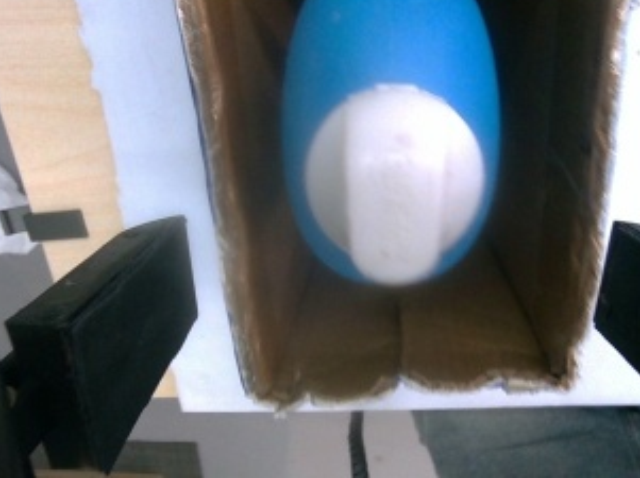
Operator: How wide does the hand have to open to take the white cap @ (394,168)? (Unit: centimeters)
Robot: 3.2 cm
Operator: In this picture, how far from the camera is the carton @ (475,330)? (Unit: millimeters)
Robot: 151 mm
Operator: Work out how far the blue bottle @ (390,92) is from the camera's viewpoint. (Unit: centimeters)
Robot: 8.1 cm
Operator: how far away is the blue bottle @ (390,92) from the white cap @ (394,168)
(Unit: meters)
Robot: 0.014 m
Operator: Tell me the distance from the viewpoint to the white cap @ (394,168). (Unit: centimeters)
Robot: 7.8 cm
